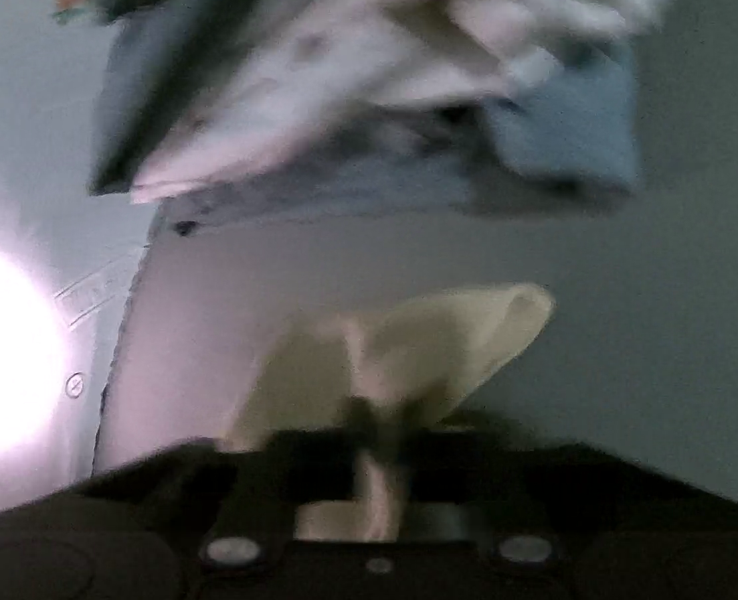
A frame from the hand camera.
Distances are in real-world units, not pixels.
**Please determine how far apart the spot at pixel (506, 485) and the spot at pixel (150, 330) are. Tell me briefly.**
Roughly 355 millimetres in a straight line.

**Work out how far the spot at pixel (506, 485) is from the camera's viewpoint. Answer in a sentence.**
It's 73 millimetres away.

**I want to know how far the spot at pixel (4, 182) is from the camera. Tell me briefly.**
Estimated at 407 millimetres.

**which of the spot at pixel (215, 319) and the spot at pixel (150, 330) does the camera see from farther away
Tell me briefly.**
the spot at pixel (150, 330)

**If I'm looking through this camera, how far away is the spot at pixel (521, 394)? Tell me briefly.**
Maybe 129 millimetres.

